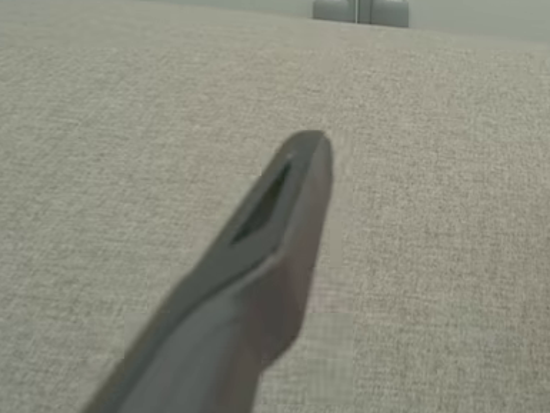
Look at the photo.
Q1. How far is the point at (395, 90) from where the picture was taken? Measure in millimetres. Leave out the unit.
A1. 345

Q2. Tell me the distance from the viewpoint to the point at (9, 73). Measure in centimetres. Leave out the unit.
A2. 36.6

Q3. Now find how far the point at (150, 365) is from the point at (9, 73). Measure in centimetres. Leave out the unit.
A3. 32.1

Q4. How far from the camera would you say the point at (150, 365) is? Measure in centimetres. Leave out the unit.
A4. 7.7

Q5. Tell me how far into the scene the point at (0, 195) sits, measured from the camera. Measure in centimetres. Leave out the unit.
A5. 29.6

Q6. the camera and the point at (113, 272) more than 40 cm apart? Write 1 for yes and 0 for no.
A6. 0

